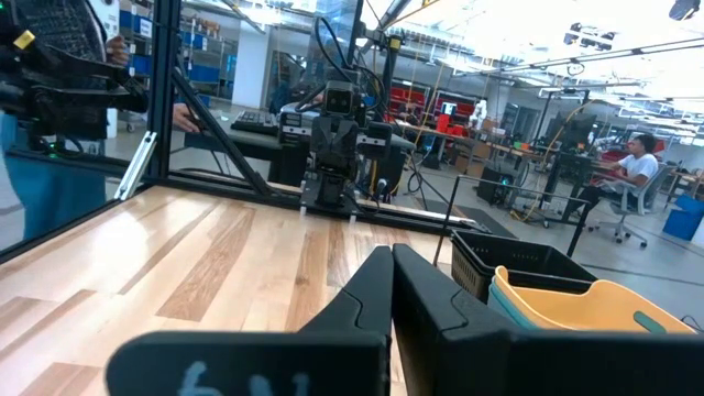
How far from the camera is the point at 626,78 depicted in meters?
4.740

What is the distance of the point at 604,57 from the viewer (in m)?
4.652

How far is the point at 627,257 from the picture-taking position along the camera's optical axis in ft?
13.007

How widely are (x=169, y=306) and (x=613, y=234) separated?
5881 millimetres

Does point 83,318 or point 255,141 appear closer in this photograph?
point 83,318

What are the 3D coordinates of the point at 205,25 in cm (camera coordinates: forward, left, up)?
(464.9, 200.3, 230.1)

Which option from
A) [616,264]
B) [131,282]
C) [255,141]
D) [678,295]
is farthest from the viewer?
[616,264]

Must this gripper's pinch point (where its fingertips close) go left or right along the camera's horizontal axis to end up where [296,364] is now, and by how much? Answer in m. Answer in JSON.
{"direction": "left", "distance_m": 0.017}

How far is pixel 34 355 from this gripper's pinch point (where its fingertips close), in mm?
355

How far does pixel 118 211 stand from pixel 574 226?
5617 millimetres

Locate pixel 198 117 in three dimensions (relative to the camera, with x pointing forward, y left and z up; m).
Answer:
(0.708, 0.317, 0.166)

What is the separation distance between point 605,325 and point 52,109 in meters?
0.974

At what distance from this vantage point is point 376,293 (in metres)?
0.071

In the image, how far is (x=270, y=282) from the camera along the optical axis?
1.571ft

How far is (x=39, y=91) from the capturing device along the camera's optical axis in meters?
0.672

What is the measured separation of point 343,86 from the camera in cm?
60.3

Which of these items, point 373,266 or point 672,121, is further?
point 672,121

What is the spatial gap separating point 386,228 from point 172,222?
0.419 metres

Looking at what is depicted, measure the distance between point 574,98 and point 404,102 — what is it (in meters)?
2.380

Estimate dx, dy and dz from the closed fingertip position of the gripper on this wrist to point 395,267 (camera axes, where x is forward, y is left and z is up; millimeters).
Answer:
(-21, 1, 2)

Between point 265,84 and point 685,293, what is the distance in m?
5.241

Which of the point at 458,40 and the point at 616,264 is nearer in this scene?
the point at 616,264

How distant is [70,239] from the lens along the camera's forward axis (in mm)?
474

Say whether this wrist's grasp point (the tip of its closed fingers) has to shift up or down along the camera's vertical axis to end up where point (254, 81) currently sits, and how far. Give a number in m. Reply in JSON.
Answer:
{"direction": "up", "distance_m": 1.651}

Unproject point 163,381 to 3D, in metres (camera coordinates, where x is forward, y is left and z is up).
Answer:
(0.036, 0.020, -0.018)

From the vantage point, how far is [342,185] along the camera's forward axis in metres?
0.772

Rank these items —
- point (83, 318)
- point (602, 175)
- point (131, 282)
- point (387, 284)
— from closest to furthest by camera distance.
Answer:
1. point (387, 284)
2. point (83, 318)
3. point (131, 282)
4. point (602, 175)
